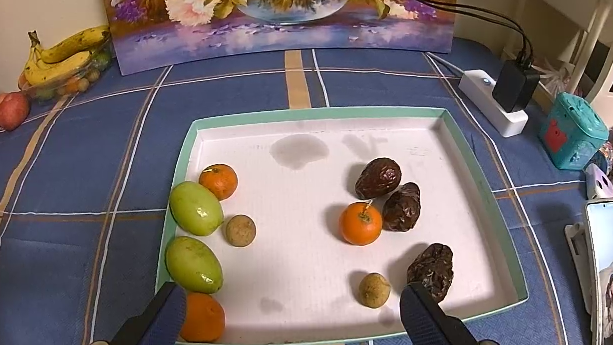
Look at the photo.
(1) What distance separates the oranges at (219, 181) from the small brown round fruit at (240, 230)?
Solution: 0.052 m
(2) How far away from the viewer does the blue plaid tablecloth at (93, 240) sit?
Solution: 0.265 m
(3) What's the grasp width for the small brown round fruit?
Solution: 0.028 m
